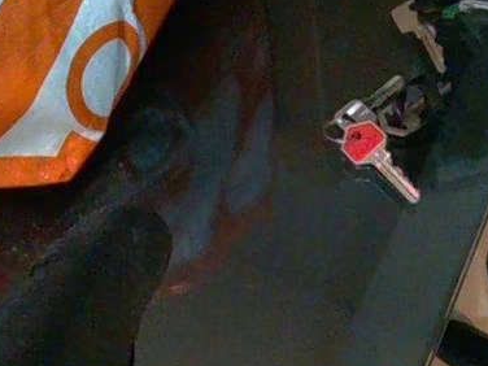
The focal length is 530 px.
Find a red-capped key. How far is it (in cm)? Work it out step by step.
Location: (364, 143)
Endpoints: (347, 126), (418, 198)
Size in pixels = sqrt((418 - 347)**2 + (198 - 126)**2) = 101 px
Real size ~ 5.3 cm
Depth = focal length * real size / size in pixels = 530 * 5.3 / 101 = 27.8 cm
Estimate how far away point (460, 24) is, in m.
0.312
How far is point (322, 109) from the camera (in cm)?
29.8
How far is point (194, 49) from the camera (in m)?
0.325
